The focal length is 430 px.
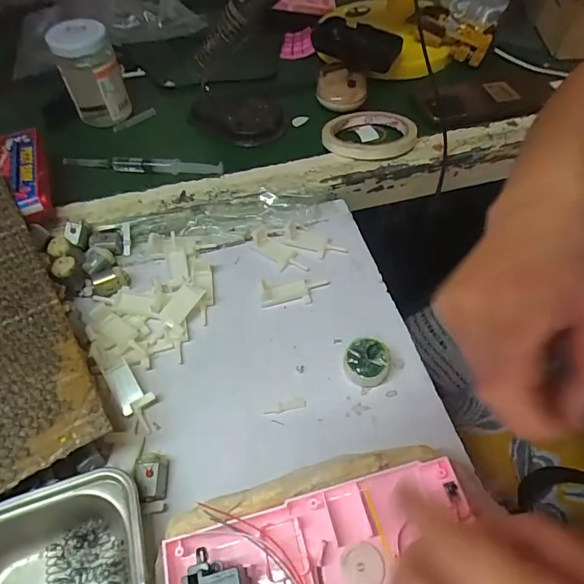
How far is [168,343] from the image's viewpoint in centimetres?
34.1

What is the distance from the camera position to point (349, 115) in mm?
494

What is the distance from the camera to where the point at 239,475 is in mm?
291

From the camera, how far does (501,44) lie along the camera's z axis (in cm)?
61.0

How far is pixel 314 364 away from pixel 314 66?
1.393 feet

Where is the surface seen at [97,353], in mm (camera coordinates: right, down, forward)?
(-145, 46, 324)

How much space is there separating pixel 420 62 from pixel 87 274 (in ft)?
1.544

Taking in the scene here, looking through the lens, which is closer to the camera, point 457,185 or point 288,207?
point 288,207

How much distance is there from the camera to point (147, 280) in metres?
0.383

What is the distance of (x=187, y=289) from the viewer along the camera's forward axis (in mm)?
351

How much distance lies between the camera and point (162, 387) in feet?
1.065

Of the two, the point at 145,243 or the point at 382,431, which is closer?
the point at 382,431

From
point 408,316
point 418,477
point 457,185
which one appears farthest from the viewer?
point 408,316

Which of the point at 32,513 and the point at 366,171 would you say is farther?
the point at 366,171

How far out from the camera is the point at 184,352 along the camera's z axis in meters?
0.342

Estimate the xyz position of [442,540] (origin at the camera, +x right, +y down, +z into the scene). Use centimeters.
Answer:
(5.7, 9.4, 16.5)

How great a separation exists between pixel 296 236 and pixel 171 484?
22.5cm

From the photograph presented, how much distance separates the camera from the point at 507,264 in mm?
199

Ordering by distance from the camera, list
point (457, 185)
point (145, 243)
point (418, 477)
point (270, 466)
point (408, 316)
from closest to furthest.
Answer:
point (418, 477)
point (270, 466)
point (145, 243)
point (457, 185)
point (408, 316)

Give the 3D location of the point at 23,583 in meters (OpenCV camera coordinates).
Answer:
(-0.154, 0.167, 0.249)

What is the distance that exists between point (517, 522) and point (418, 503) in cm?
5.5

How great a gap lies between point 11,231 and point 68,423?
0.179 m

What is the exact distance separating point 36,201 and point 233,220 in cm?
16.7
